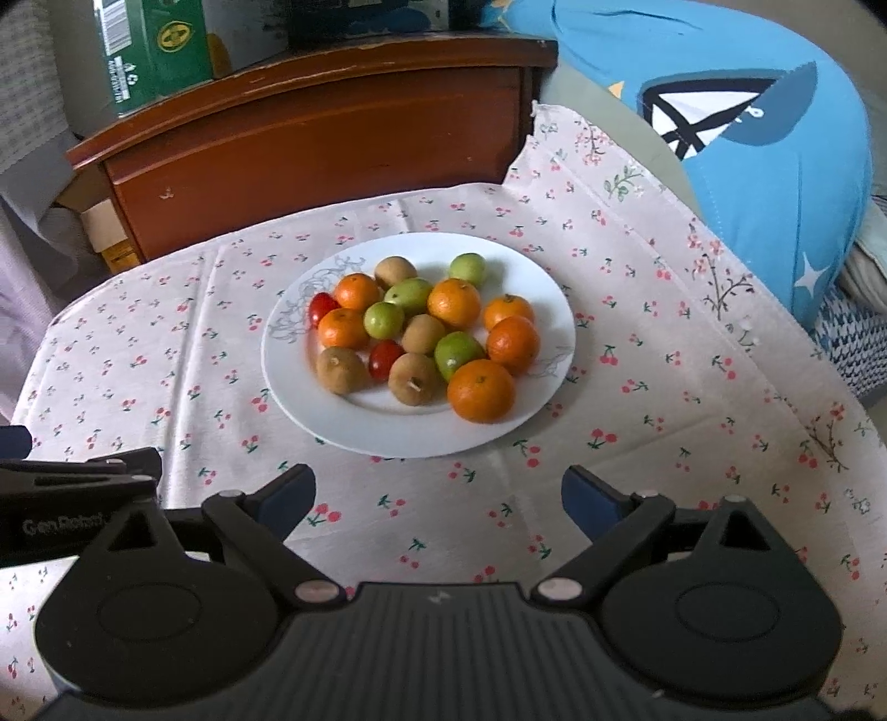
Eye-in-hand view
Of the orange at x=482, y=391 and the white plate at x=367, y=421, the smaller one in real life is the orange.
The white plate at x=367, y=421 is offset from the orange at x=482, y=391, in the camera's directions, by 0.06 m left, 0.02 m down and 0.02 m forward.
